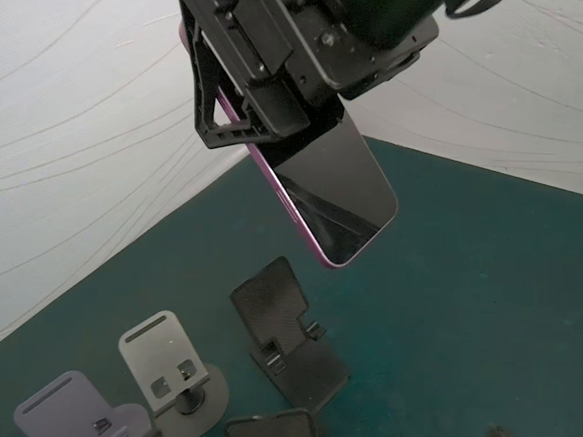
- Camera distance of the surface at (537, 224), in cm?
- Estimated at 51.8 cm.
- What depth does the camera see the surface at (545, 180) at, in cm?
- About 62.5 cm.
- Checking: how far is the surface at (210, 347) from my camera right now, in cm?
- Its depth is about 48.8 cm.
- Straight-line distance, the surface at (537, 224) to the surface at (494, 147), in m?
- Just about 0.183 m.
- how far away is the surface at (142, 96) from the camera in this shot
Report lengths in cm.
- Close to 62.4 cm.
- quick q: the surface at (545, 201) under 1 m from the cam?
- Yes
